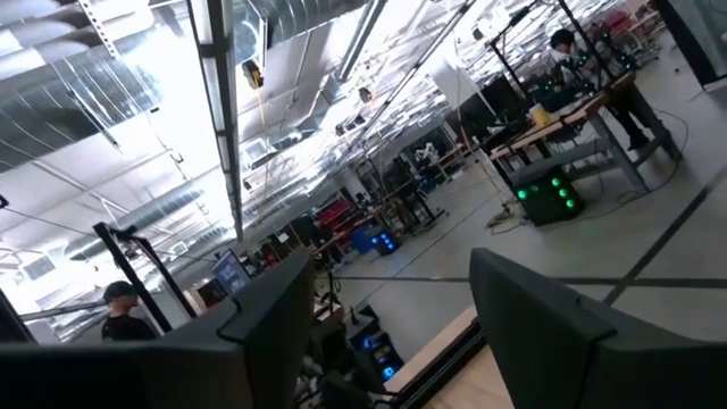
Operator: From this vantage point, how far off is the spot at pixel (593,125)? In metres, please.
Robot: 2.933 metres
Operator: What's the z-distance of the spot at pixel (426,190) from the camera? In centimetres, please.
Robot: 556.7 centimetres
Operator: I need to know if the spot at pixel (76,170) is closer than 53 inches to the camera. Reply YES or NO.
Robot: NO
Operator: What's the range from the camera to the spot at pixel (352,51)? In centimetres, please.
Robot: 471.1 centimetres
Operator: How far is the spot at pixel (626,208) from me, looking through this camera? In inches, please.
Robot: 115.1 inches
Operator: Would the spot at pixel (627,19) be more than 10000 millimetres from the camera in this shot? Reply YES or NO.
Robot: NO
